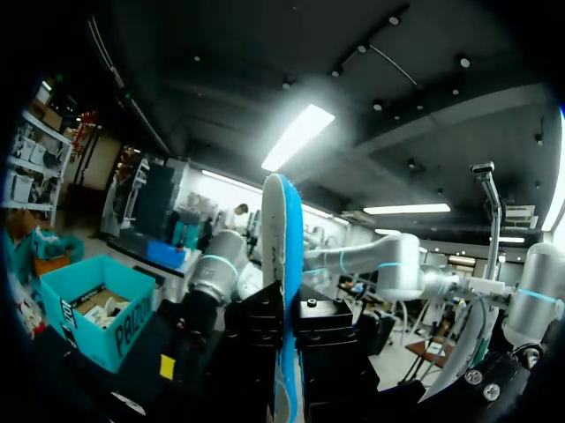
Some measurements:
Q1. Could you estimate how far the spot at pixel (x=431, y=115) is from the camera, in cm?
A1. Approx. 121.1 cm.

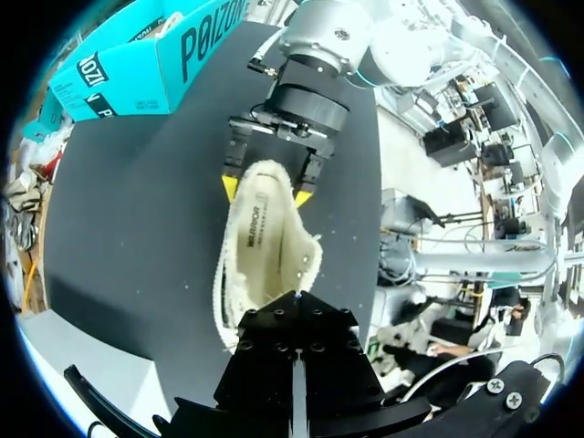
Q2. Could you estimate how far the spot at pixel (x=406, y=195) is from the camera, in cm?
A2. Approx. 98.7 cm.

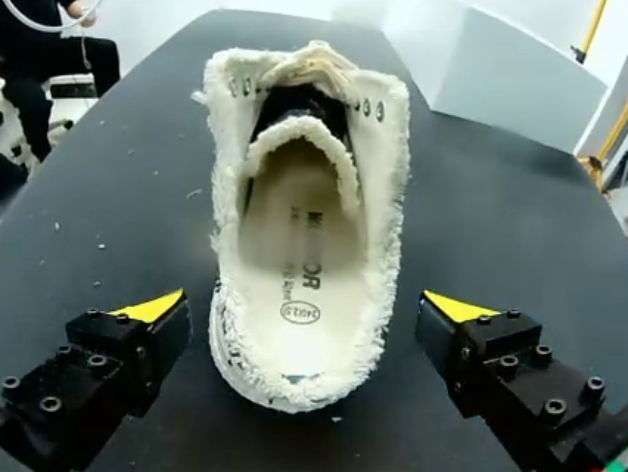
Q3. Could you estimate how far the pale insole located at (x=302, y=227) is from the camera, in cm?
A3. Approx. 15.8 cm.

